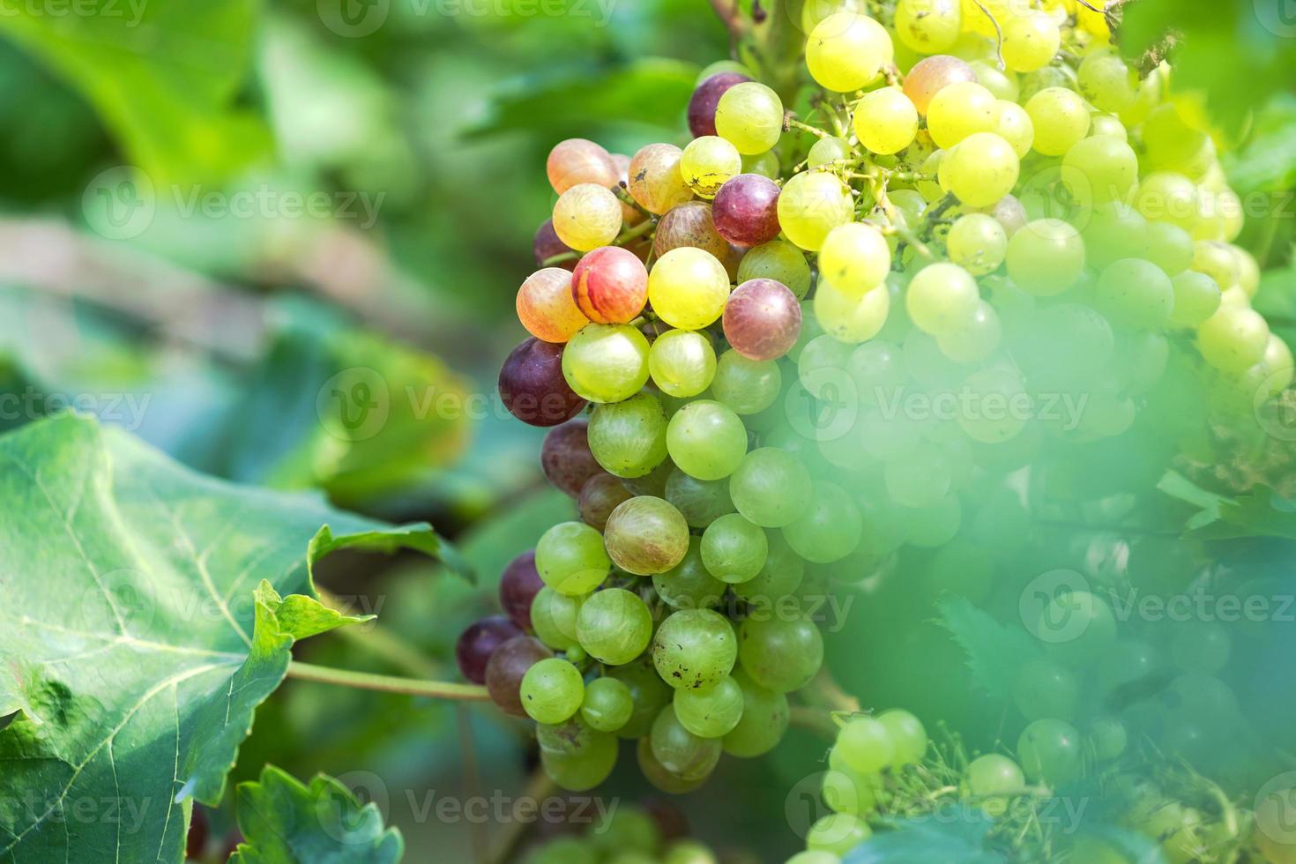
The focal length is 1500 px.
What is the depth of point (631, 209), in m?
0.29
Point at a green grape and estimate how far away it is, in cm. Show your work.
Location: (848, 52)
Endpoints: (807, 65), (890, 36)
Apparent size = √((890 − 807)² + (65 − 36)²) = 88 px
True size ≈ 1.6 cm
Depth = focal length × true size ÷ apparent size = 1500 × 1.6 ÷ 88 = 27.3 cm
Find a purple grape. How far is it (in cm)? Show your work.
Location: (538, 385)
Endpoints: (517, 346), (557, 424)
Apparent size = √((557 − 517)² + (424 − 346)²) = 88 px
True size ≈ 1.6 cm
Depth = focal length × true size ÷ apparent size = 1500 × 1.6 ÷ 88 = 27.3 cm
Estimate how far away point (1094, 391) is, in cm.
26.6
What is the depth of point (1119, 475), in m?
0.28
